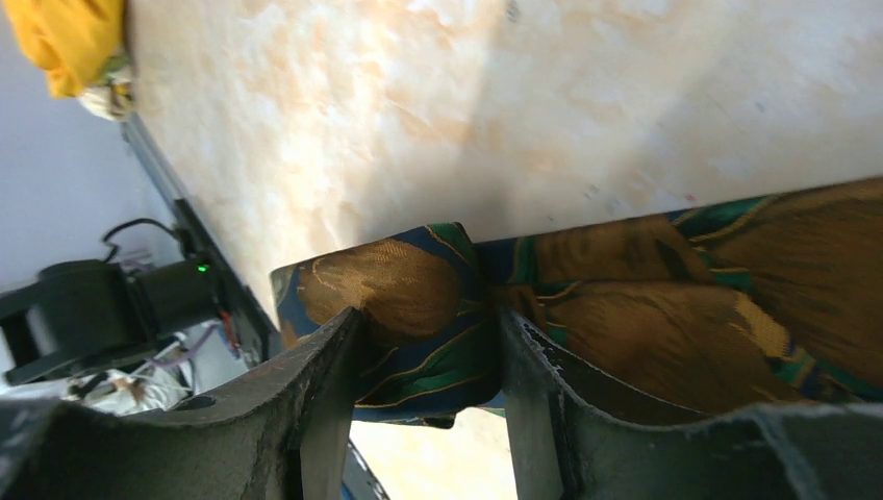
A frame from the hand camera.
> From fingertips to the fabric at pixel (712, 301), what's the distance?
3.2 inches away.
